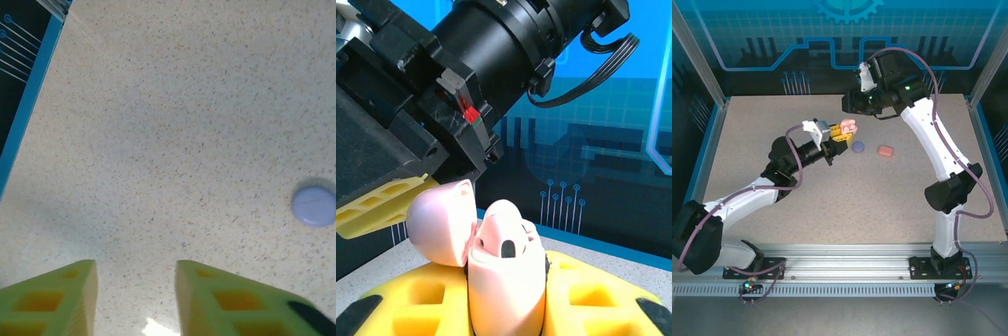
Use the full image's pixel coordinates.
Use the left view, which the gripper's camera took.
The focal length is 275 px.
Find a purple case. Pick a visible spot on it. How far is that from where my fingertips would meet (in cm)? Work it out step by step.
Where the fingertips would meet: pixel (136, 272), depth: about 9.3 cm
Purple case: pixel (316, 206), depth: about 31.5 cm
Ahead = object depth - fingertip depth = 31.5 - 9.3 = 22.2 cm
Right of the fingertips: about 21.2 cm
Down from the fingertips: about 0.6 cm
Total distance = sqrt(ahead^2 + right^2 + down^2) = sqrt(22.2^2 + 21.2^2 + 0.6^2) = 30.7 cm
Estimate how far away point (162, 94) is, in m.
0.475
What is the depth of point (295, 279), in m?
0.329
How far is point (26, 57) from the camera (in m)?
0.685
